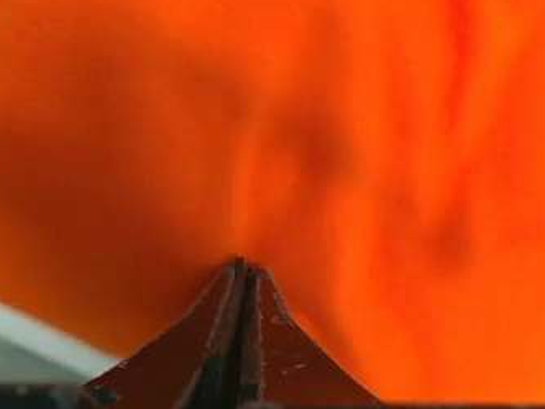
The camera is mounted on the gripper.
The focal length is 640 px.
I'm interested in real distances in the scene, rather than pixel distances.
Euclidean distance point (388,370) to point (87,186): 90 millimetres.
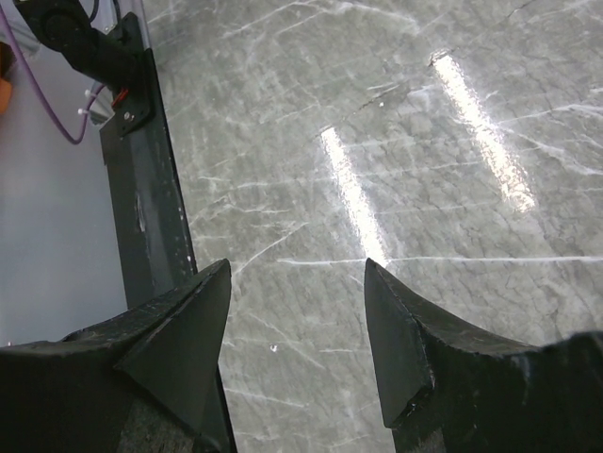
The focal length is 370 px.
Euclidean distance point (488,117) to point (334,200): 143 millimetres.
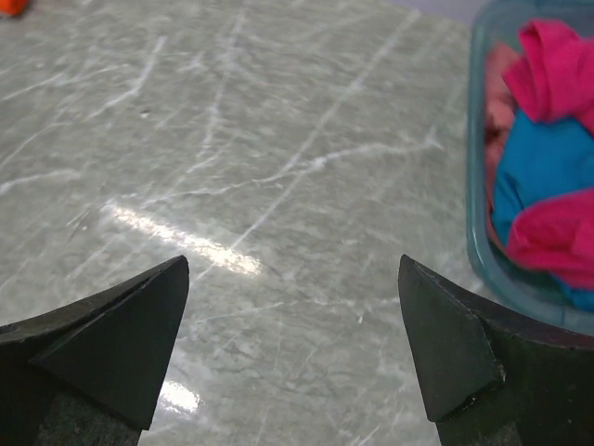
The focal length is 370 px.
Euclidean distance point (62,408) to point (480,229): 320 millimetres.
